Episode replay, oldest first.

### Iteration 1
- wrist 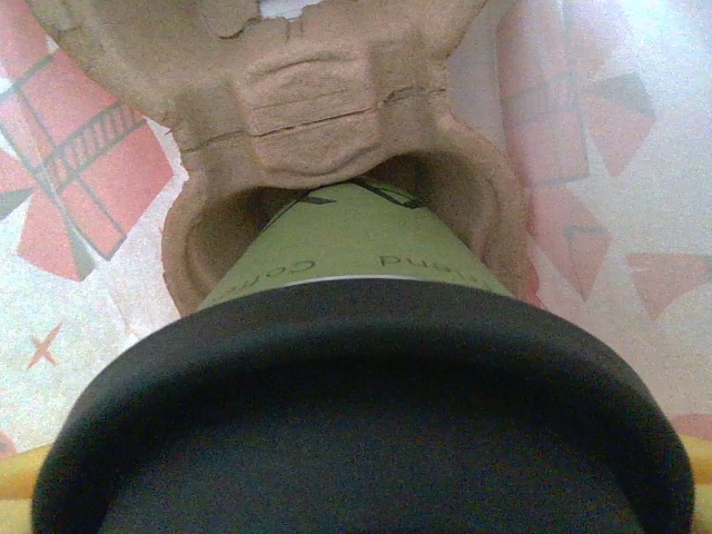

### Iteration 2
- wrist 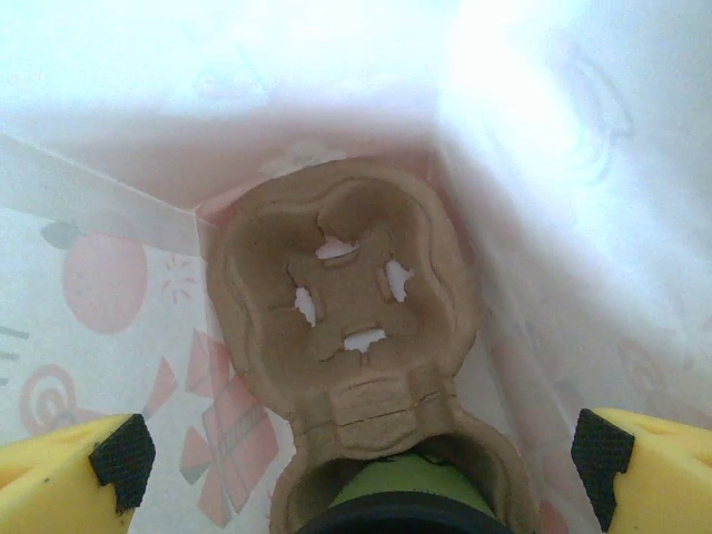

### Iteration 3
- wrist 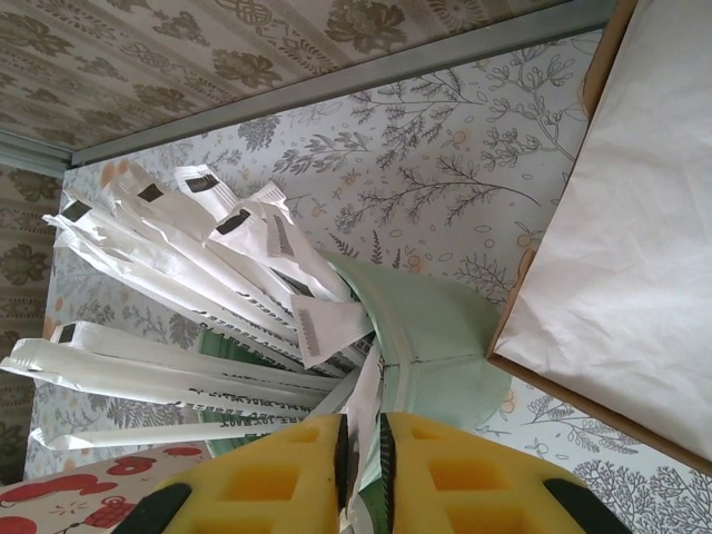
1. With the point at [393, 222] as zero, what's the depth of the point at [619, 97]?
-0.114 metres.
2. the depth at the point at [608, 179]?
0.216 metres.
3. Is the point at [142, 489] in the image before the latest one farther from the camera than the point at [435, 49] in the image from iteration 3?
No.
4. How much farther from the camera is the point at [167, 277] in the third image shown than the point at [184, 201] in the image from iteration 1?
0.024 metres.
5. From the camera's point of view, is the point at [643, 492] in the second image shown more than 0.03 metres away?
Yes.
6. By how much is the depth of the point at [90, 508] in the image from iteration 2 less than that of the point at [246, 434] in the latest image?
0.118 metres.
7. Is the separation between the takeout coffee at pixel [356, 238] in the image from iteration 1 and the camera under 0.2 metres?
Yes.
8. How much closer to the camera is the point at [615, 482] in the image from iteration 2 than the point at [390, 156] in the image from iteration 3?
0.262 metres.
